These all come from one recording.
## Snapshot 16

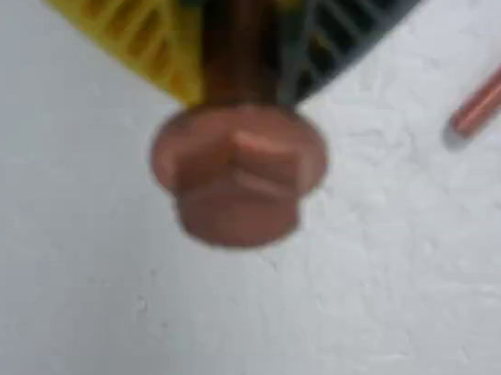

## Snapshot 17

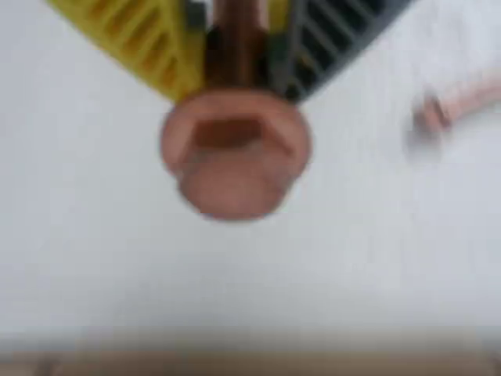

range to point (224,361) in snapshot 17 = 30.2 cm
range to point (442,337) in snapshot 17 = 29.1 cm
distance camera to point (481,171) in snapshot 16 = 25.4 cm
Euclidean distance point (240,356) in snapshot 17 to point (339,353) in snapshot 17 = 8.3 cm
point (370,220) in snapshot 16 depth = 26.1 cm
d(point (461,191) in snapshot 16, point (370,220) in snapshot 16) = 5.7 cm
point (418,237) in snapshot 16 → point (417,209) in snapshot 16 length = 1.8 cm
